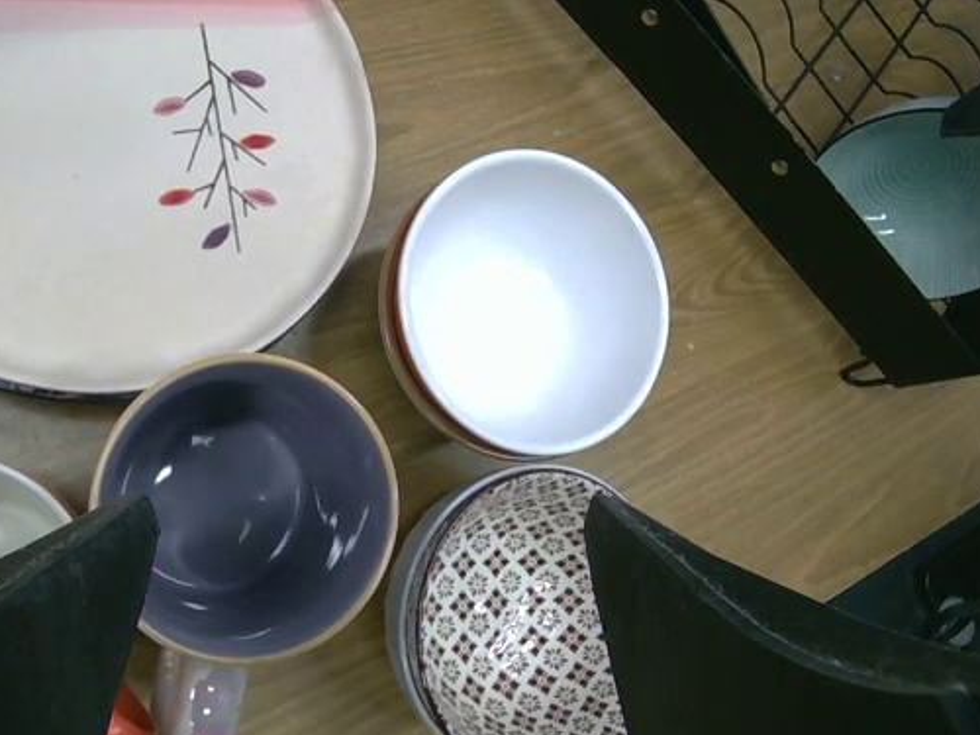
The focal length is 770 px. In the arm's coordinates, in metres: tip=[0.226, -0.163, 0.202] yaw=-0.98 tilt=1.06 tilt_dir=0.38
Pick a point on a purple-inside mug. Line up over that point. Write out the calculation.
Purple-inside mug: at (263, 465)
Where the gripper would land: (240, 520)
Offset right in the image ≈ 0.008 m
Offset up in the image ≈ 0.023 m
Image right, in the arm's axes = (cos(yaw), sin(yaw)) = (cos(-0.98), sin(-0.98)) = (0.557, -0.830)
Image up, in the arm's axes = (-sin(yaw), cos(yaw)) = (0.830, 0.557)
Move = offset right · image right + offset up · image up = 0.008 · (0.557, -0.830) + 0.023 · (0.830, 0.557) = (0.024, 0.006) m
Target = tip + move = (0.226, -0.163) + (0.024, 0.006) = (0.250, -0.157) m
Length of the move = √(0.024² + 0.006²) = 0.025 m
Lined up before moving (within 0.02 m)? 0.025 ≥ 0.02, so no
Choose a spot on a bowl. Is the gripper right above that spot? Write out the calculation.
Bowl: at (534, 306)
Where the gripper would land: (240, 520)
Offset right in the image ≈ 0.116 m
Offset up in the image ≈ 0.091 m
Image right, in the arm's axes = (cos(yaw), sin(yaw)) = (cos(-0.98), sin(-0.98)) = (0.557, -0.830)
Image up, in the arm's axes = (-sin(yaw), cos(yaw)) = (0.830, 0.557)
Move = offset right · image right + offset up · image up = 0.116 · (0.557, -0.830) + 0.091 · (0.830, 0.557) = (0.140, -0.046) m
Target = tip + move = (0.226, -0.163) + (0.140, -0.046) = (0.366, -0.209) m
Length of the move = √(0.140² + (-0.046)²) = 0.147 m
Lined up (within 0.02 m)? 0.147 ≥ 0.02, so no
